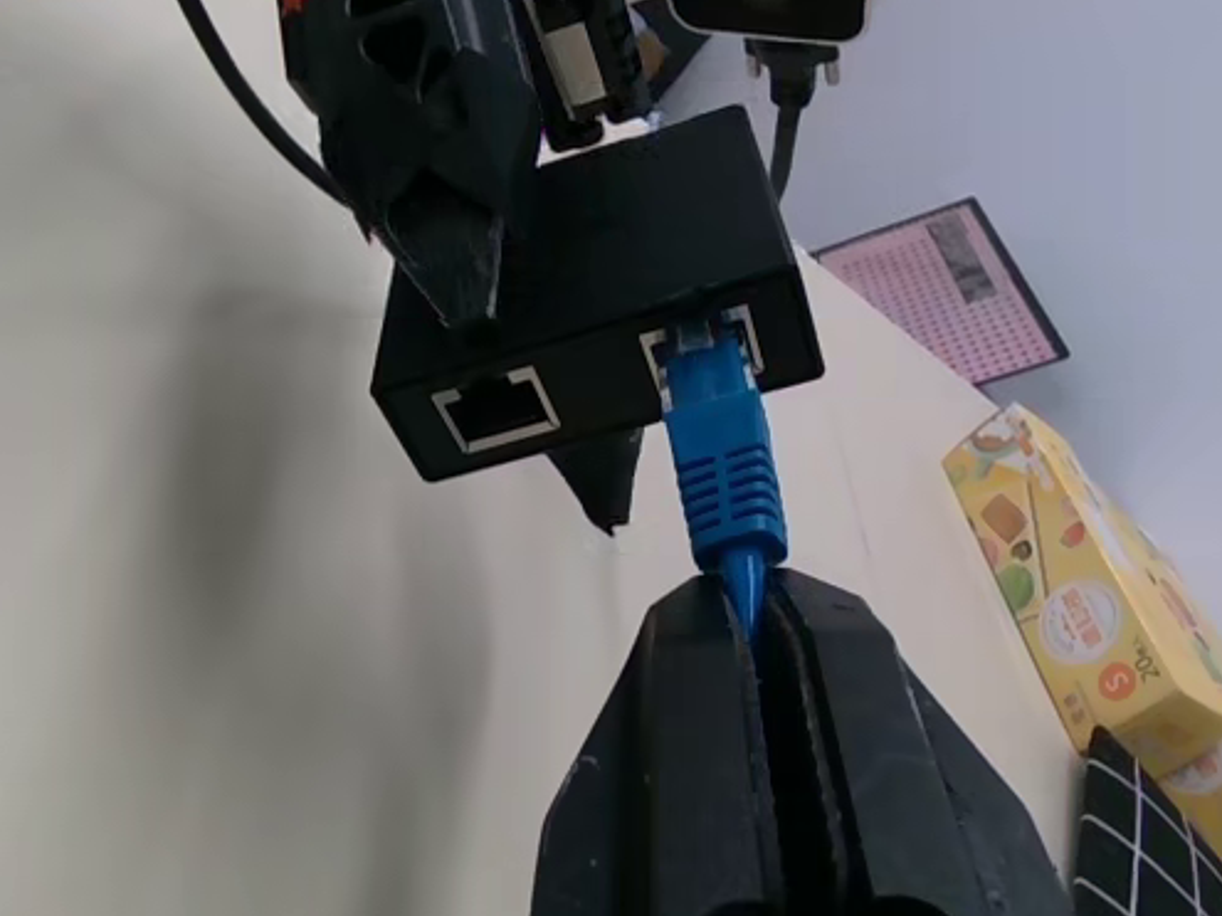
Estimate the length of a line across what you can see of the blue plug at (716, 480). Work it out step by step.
Actual span ≈ 1.0 cm
Opposite edges: (680, 488), (775, 469)
Span in the image = √((775 - 680)² + (488 - 469)²) = 97 px
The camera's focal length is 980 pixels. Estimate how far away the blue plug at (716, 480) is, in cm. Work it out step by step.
Depth = focal length · actual span / span in the image = 980 · 1.0 / 97 = 10.1 cm
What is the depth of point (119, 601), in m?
0.191
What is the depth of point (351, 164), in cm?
11.2
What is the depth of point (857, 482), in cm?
50.8
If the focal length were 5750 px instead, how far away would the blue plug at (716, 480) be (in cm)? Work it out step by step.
Depth = focal length · actual span / span in the image = 5750 · 1.0 / 97 = 59.3 cm
